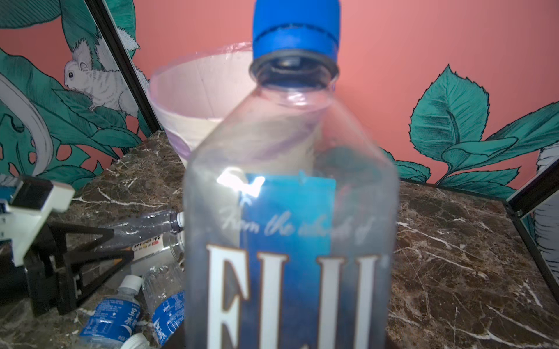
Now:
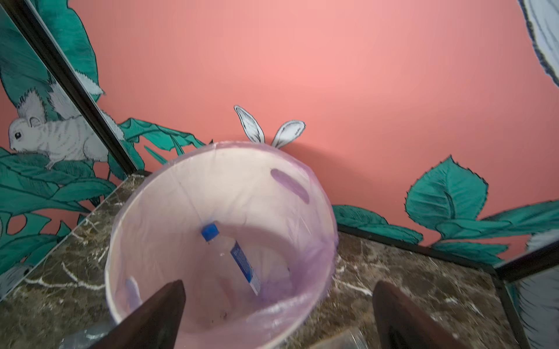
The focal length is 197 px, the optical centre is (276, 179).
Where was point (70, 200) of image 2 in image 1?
[105, 144]
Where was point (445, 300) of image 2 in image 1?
[453, 219]
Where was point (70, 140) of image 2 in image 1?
[109, 89]
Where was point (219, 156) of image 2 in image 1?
[236, 60]
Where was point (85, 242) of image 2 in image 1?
[117, 175]
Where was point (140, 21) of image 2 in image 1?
out of view
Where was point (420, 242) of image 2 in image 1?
[428, 180]
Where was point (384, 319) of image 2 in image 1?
on the gripper
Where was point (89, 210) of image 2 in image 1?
[120, 158]
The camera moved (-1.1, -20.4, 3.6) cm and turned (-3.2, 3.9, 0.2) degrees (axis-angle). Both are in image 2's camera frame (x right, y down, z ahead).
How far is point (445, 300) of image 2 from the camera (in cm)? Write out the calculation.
Match in image 1: (453, 219)
Lens distortion: small, but non-square pixels can throw off triangulation
Estimated depth ≈ 45.7 cm
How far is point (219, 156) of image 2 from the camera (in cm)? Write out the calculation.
Match in image 1: (236, 60)
Lens distortion: small, but non-square pixels can throw off triangulation
Estimated depth ≈ 32.3 cm
